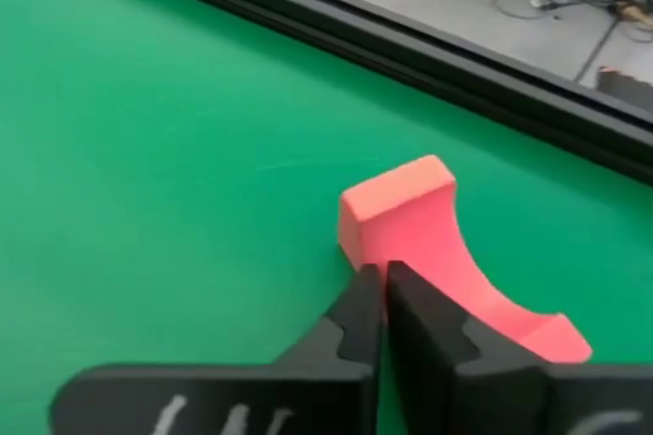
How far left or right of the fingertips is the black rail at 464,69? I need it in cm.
3.6cm to the right.
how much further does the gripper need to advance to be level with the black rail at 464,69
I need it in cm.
6.4cm in the pointing direction.
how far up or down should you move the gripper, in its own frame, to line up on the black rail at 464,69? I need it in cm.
Go 5.1cm up.
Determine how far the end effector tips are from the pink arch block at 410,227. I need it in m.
That's about 0.017m.
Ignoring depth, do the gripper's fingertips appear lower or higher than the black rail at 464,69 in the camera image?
The gripper's fingertips are lower in the camera image.
